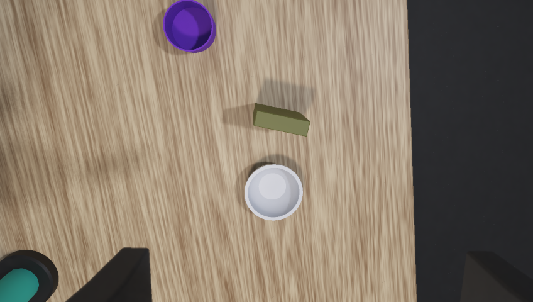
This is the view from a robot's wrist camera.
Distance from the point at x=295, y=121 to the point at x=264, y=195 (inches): 6.4
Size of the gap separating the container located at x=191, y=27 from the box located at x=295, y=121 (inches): 3.9
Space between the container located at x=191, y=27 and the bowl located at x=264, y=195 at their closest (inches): 7.0
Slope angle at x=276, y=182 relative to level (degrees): 0
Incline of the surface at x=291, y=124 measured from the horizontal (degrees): 0
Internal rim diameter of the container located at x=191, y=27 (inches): 2.3
